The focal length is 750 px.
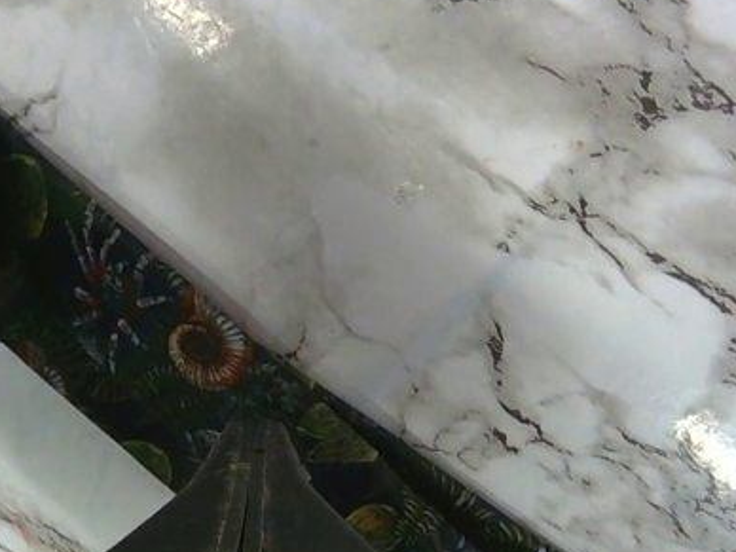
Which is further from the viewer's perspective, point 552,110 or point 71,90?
point 71,90

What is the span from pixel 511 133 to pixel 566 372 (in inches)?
1.83

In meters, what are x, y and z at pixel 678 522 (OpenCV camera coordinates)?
(0.061, 0.049, 0.149)

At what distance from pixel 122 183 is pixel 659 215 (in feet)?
0.359

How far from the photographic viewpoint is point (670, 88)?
0.416ft

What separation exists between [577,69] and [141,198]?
0.093 m

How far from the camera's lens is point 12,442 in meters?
0.205

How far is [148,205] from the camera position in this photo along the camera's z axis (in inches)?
6.46

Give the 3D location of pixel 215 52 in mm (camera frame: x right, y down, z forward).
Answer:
(-30, -44, 148)

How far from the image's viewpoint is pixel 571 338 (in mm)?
144

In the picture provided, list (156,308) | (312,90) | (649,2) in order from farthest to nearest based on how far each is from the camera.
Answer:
(156,308), (312,90), (649,2)

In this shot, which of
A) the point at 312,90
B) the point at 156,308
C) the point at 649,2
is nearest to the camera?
the point at 649,2

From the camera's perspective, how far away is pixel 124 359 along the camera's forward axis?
0.564 feet

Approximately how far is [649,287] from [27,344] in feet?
0.476

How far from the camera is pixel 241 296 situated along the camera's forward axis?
0.164 m

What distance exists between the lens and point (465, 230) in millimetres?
144

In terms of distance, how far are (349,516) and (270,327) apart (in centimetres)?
4.6

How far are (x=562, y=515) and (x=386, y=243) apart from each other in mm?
67

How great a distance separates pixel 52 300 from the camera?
0.570ft

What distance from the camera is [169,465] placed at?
179mm

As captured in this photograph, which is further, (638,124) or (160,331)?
(160,331)

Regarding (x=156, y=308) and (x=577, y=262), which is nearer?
(x=577, y=262)

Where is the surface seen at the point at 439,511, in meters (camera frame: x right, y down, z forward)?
(0.015, 0.051, 0.161)
